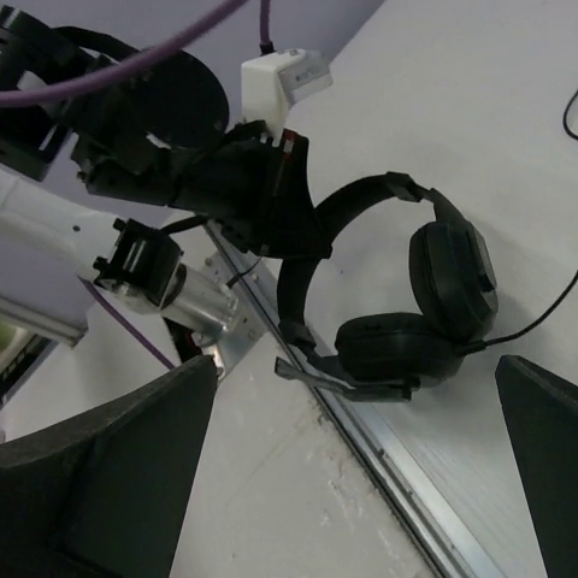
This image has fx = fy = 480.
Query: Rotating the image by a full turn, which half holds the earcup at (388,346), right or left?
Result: right
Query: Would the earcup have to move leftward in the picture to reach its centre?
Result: yes
